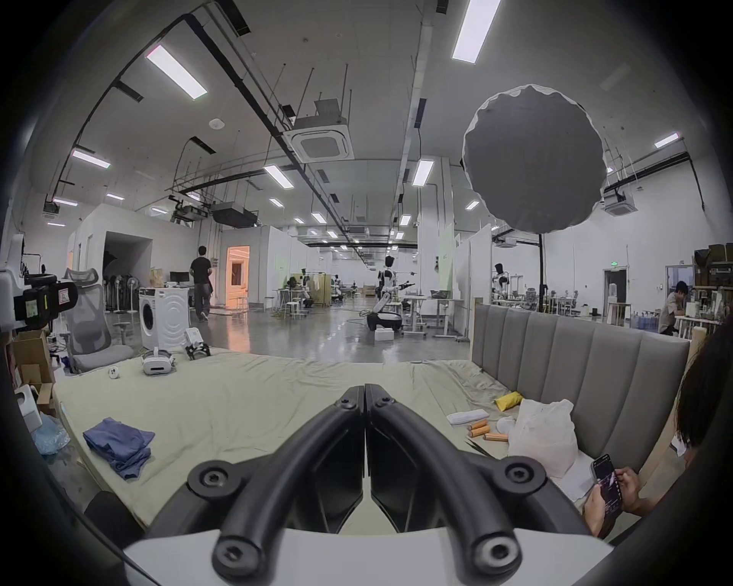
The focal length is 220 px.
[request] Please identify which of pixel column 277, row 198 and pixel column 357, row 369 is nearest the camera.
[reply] It's pixel column 357, row 369.
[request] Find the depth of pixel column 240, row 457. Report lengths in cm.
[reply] It's 39 centimetres away.
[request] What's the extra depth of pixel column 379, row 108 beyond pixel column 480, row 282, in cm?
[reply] by 107 centimetres
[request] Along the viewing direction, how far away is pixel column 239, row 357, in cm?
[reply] The depth is 113 centimetres.
